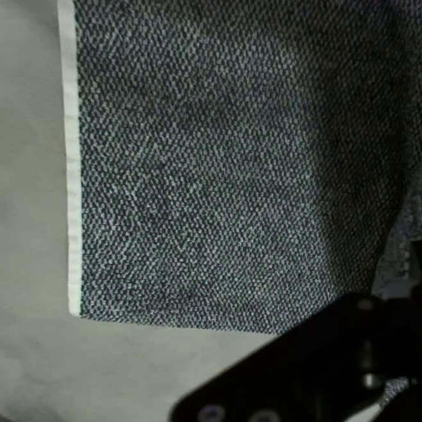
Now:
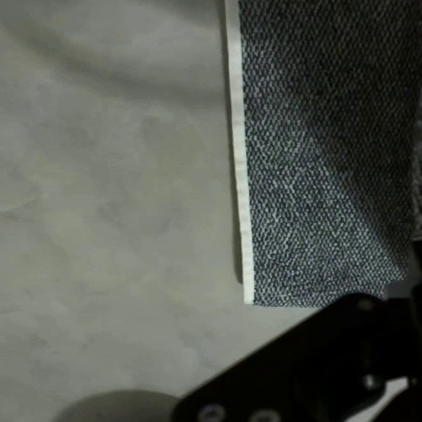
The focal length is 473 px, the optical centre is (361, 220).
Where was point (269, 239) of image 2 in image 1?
[104, 247]
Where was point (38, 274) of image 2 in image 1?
out of view
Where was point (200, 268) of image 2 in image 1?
[25, 272]
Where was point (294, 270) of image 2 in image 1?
[131, 284]
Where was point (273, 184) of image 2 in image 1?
[112, 188]
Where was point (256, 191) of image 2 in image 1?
[91, 194]
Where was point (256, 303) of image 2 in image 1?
[84, 316]
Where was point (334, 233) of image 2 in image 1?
[179, 248]
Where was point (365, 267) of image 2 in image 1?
[214, 287]
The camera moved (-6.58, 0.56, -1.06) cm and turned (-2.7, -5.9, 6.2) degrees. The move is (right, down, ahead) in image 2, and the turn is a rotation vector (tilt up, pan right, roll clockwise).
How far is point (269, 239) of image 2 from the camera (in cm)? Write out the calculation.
In image 1: (104, 247)
Lens distortion: small
Corrected for the turn = (104, 247) rotated by (2.7, 5.9, -6.2) degrees = (167, 248)
Parallax in x = 167 - 269 = -102 px
Pixels from centre = 167 - 361 = -194 px
Depth = (focal length · move right - pixels from centre · move ahead) / parallax = (473 · (-6.58) - (-194) · (-1.06)) / (-102) = (-3112.34 - 205.64) / (-102) = -3317.98 / (-102) = 32.5 cm
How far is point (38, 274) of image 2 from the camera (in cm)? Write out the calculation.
In image 1: out of view, so can't triangulate
Depth by eye ≈ 33.4 cm
